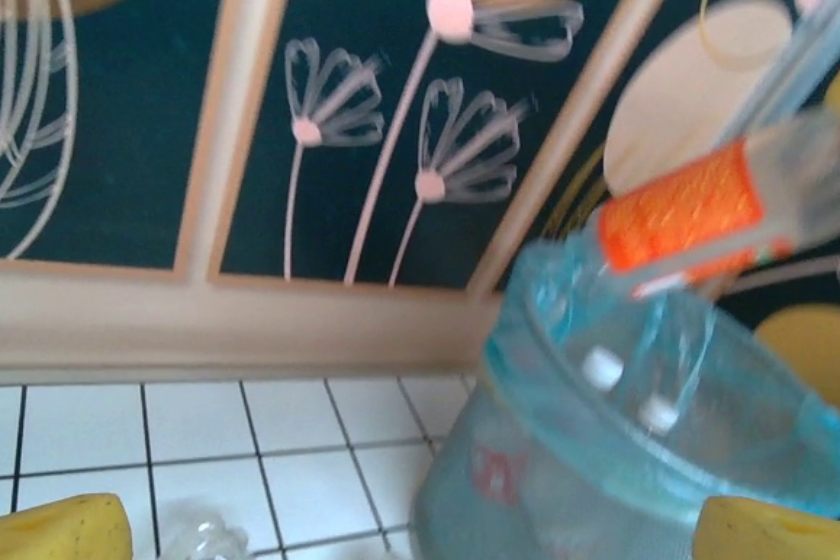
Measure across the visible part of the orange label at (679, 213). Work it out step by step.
Actual size: about 3.9 cm
Edge pixels: (664, 175), (692, 246)
Apparent size = sqrt((692 - 664)^2 + (246 - 175)^2) = 76 px
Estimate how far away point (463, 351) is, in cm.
81.7
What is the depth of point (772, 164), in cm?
25.2
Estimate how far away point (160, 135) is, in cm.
46.3
